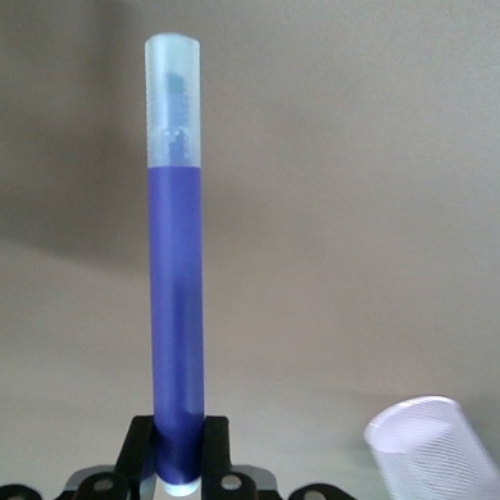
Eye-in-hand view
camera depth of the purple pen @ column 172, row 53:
5 in
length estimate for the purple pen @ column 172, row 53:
5 in
